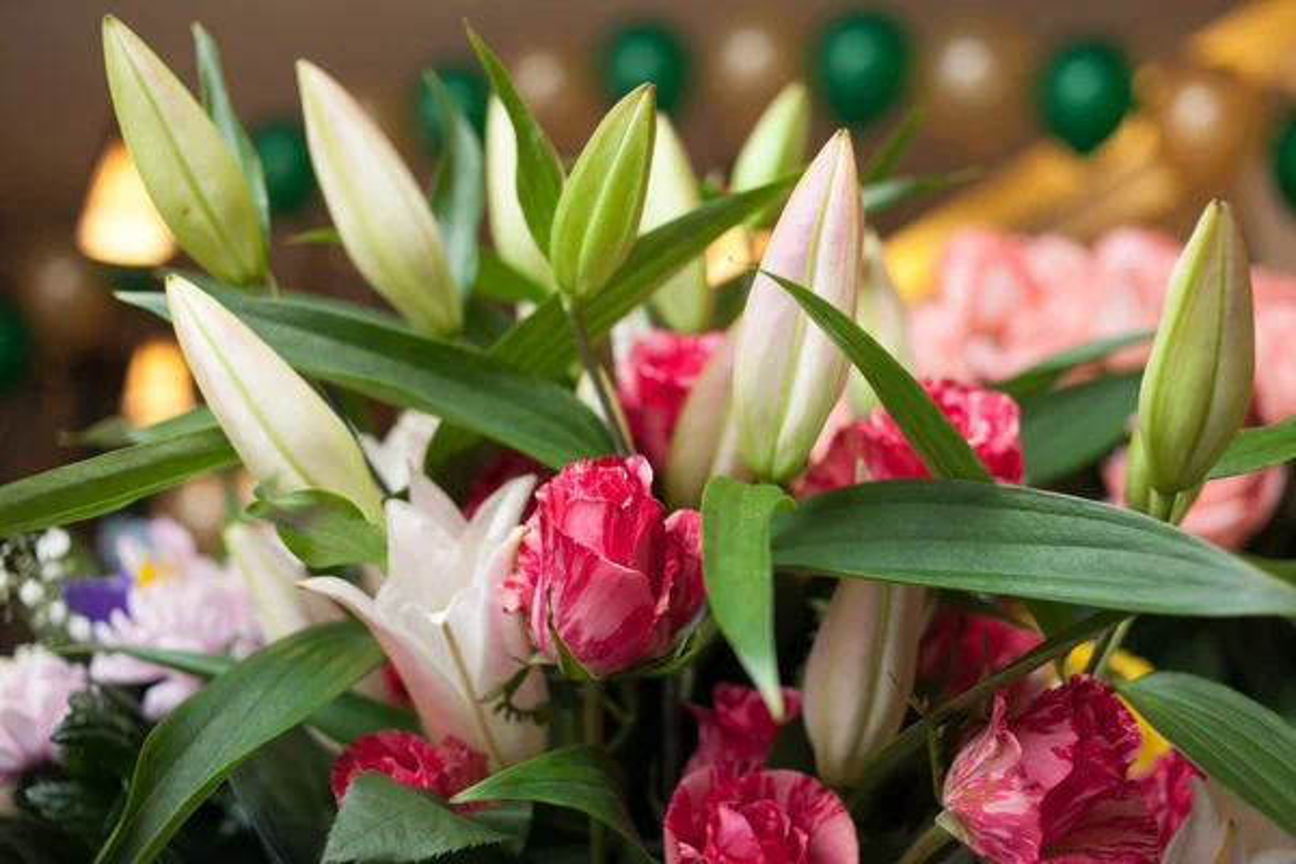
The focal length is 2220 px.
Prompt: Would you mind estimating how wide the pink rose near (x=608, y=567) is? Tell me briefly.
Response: Width-wise, the pink rose near (x=608, y=567) comes in at 49 mm.

